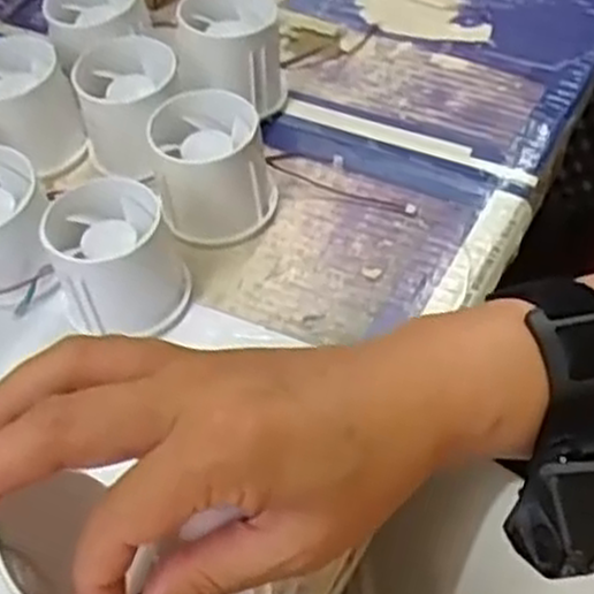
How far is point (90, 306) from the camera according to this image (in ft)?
1.299

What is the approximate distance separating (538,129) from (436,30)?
0.332ft

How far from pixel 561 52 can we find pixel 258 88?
0.564 feet

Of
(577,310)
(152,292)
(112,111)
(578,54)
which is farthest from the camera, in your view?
(578,54)

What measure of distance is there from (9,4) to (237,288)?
0.947ft

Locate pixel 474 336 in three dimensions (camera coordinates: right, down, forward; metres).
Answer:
(0.058, 0.013, 0.295)

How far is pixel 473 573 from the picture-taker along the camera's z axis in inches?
17.60

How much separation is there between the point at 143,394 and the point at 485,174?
258 millimetres

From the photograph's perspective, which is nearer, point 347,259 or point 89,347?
point 89,347

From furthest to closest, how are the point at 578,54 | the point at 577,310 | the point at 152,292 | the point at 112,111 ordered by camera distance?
1. the point at 578,54
2. the point at 112,111
3. the point at 152,292
4. the point at 577,310

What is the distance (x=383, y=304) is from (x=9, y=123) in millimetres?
207

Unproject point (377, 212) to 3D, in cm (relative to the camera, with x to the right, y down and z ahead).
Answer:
(3.9, -4.1, 45.1)

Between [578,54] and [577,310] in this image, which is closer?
[577,310]

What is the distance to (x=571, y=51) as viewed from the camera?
516mm

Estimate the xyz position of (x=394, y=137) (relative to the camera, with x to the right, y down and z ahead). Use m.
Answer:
(0.051, -0.082, 0.484)

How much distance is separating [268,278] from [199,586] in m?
0.188

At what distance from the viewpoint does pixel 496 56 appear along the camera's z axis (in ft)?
1.697

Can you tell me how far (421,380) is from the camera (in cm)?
27.8

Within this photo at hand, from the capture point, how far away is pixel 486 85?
0.502 metres

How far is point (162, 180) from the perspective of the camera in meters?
0.432

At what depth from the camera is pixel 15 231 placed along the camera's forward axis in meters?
0.401

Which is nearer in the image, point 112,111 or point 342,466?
point 342,466

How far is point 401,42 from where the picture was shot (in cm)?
53.5
